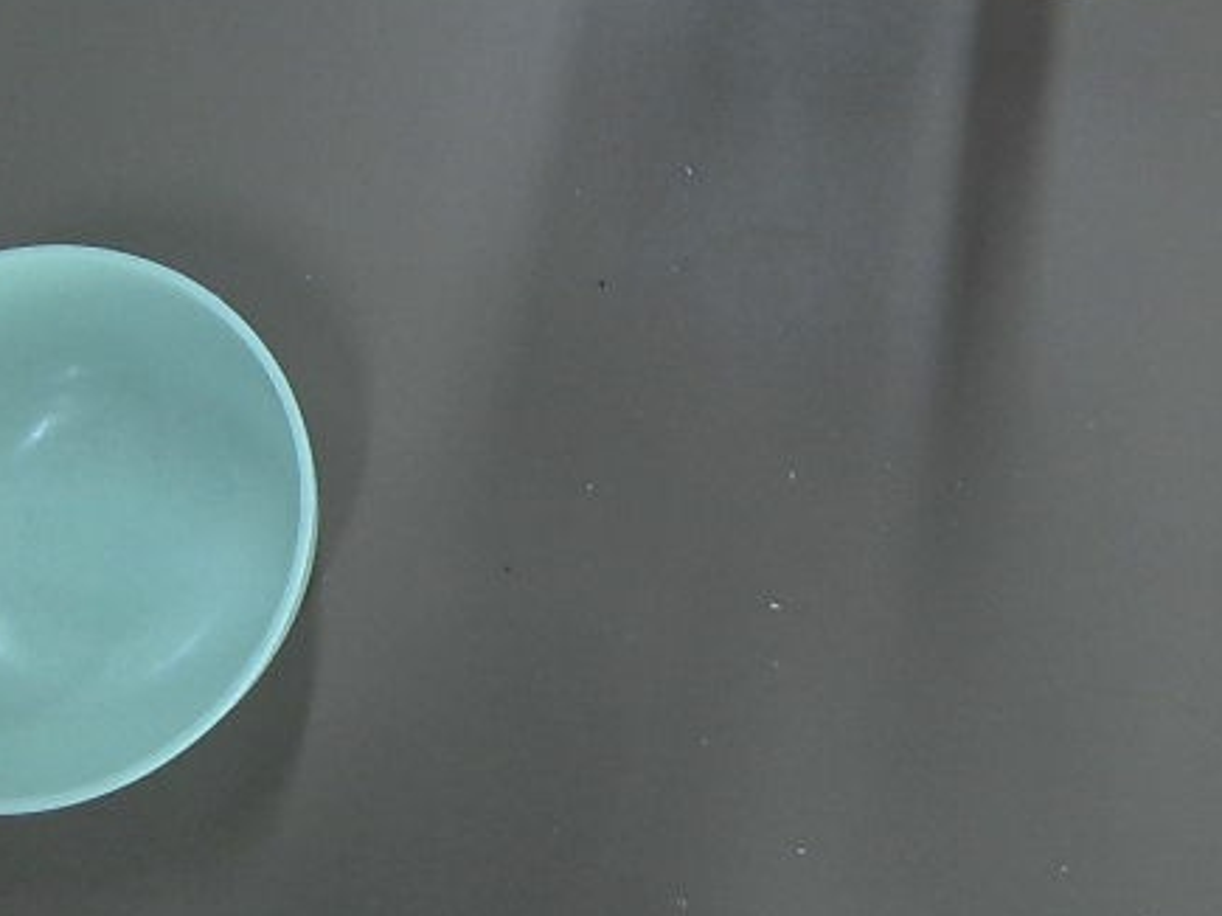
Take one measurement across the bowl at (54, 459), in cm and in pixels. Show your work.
True span ≈ 13.5 cm
Edges: (53, 248), (53, 807)
Span in pixels = 807 - 248 = 559 px
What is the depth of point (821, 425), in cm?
37.5
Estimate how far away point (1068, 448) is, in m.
0.37
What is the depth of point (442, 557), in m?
0.36
